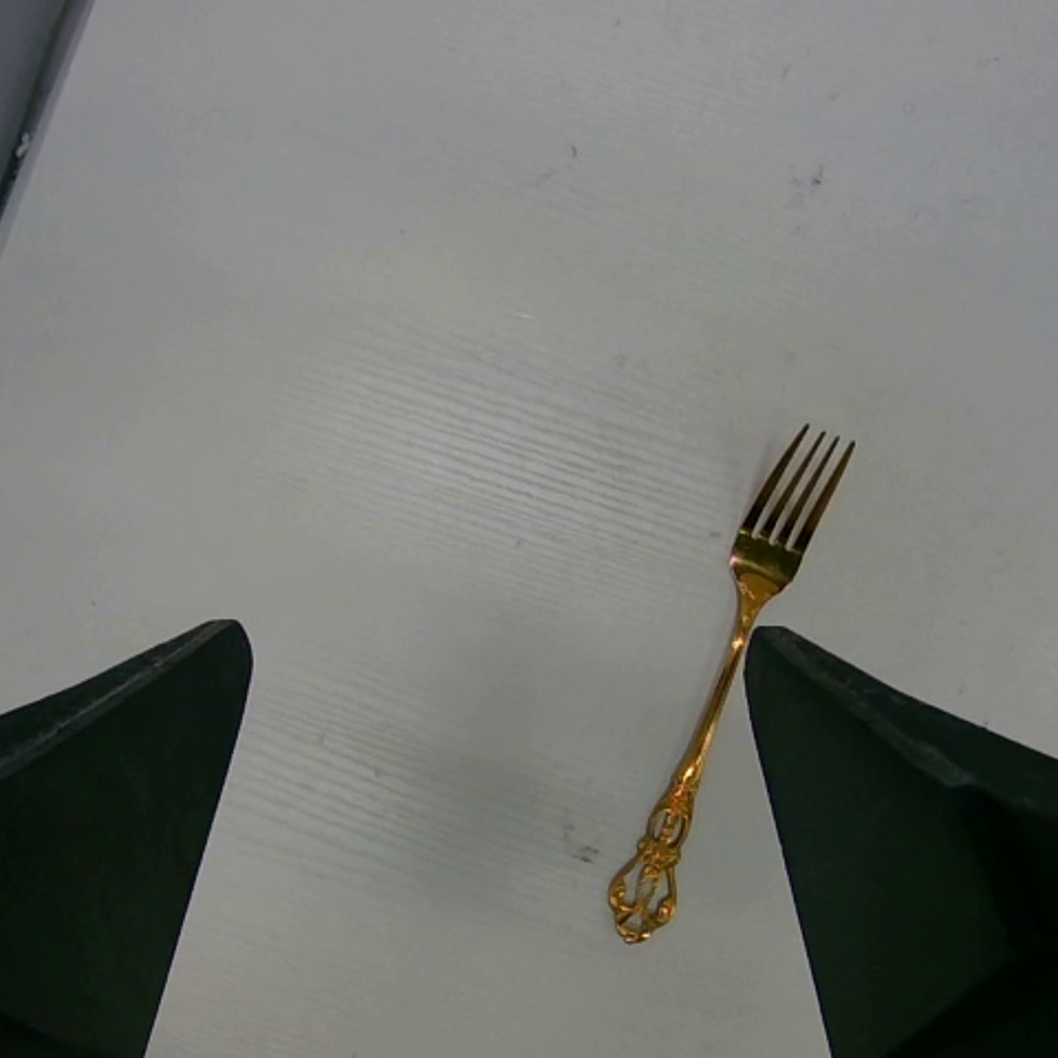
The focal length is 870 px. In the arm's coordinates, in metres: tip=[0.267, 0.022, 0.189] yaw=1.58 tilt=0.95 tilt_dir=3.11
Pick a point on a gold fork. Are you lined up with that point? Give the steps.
Gold fork: at (770, 541)
Spot straight below the gripper: (489, 618)
Offset right in the image ~ 0.106 m
Offset up in the image ~ 0.030 m
Image right, in the arm's axes = (cos(yaw), sin(yaw)) = (cos(1.58), sin(1.58)) = (-0.009, 1.000)
Image up, in the arm's axes = (-sin(yaw), cos(yaw)) = (-1.000, -0.009)
Move = offset right * image right + offset up * image up = 0.106 * (-0.009, 1.000) + 0.030 * (-1.000, -0.009) = (-0.031, 0.106) m
New position = tip + move = (0.267, 0.022) + (-0.031, 0.106) = (0.236, 0.128) m
Length of the move = sqrt((-0.031)**2 + 0.106**2) = 0.110 m
Lined up (within 0.02 m)? 0.110 >= 0.02, so no
